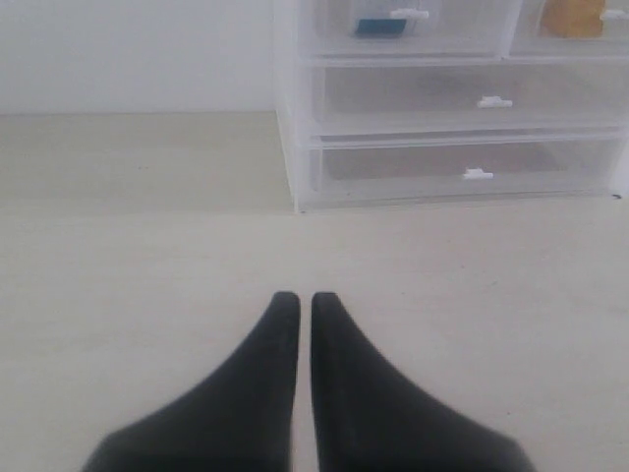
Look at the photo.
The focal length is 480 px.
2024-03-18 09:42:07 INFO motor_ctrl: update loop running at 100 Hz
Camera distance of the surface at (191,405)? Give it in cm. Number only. 6.5
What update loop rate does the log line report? 100 Hz
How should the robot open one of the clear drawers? Grip its small white handle and pull it straight out, slowly and gently.
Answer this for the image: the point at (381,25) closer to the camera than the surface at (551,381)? no
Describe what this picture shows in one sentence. Two dark gripper fingers point over a pale, mostly empty surface towards a translucent cabinet with white handles, which has a blue item and an orange item in its upper part.
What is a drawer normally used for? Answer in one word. Storage
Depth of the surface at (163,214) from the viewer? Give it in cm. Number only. 47.0
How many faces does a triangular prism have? Five faces
